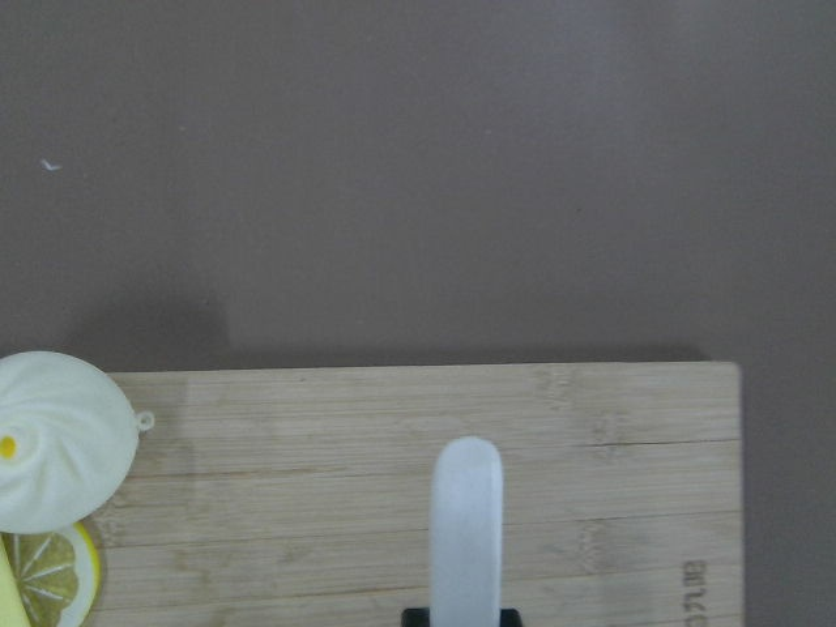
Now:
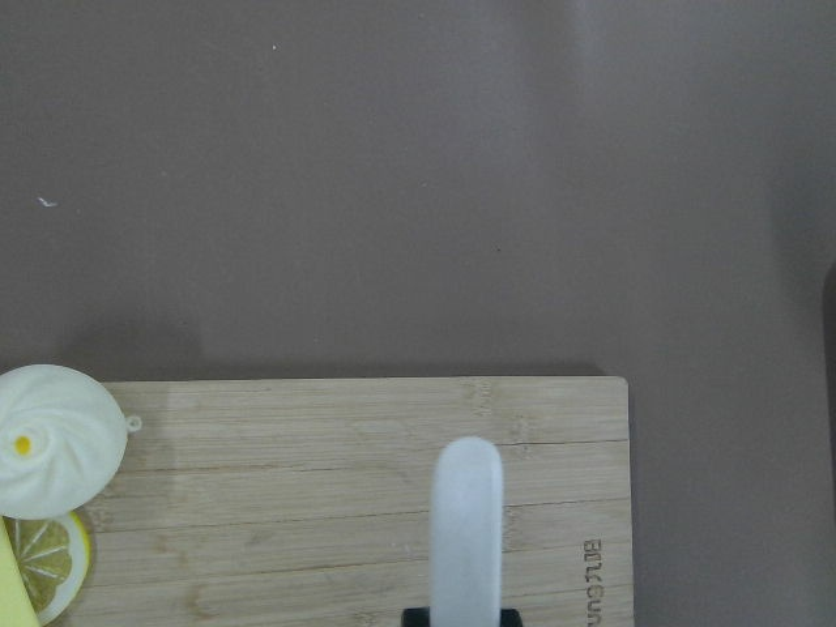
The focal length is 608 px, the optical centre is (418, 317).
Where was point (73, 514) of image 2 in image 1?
[79, 526]
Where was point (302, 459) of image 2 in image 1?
[343, 462]
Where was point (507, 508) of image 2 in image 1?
[588, 522]
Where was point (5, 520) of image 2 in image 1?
[2, 534]
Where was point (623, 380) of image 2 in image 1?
[735, 367]
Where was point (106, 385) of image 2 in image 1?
[114, 376]
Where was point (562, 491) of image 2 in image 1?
[657, 502]
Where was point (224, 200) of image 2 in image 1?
[249, 159]
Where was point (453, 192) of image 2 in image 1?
[519, 144]
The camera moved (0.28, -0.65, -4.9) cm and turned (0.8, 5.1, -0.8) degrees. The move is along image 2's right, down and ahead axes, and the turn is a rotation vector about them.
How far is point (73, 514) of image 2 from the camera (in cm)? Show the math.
Same point in image 1: (79, 526)
Lens distortion: small
Without the rotation = (79, 526) rotated by (-0.8, -5.1, 0.8) degrees = (-1, 542)
Parallax in x = -1 - 73 = -74 px
Pixels from centre = -1 - 418 = -419 px
Depth = (focal length · move right - pixels from centre · move ahead) / parallax = (608 · 0.28 - (-419) · (-4.9)) / (-74) = (170.24 - 2053.1) / (-74) = -1882.86 / (-74) = 25.4 cm
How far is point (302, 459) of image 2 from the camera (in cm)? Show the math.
Same point in image 1: (343, 462)
Lens distortion: small
Without the rotation = (343, 462) rotated by (-0.8, -5.1, 0.8) degrees = (285, 472)
Parallax in x = 285 - 302 = -17 px
Pixels from centre = 285 - 418 = -133 px
Depth = (focal length · move right - pixels from centre · move ahead) / parallax = (608 · 0.28 - (-133) · (-4.9)) / (-17) = (170.24 - 651.7) / (-17) = -481.46 / (-17) = 28.3 cm
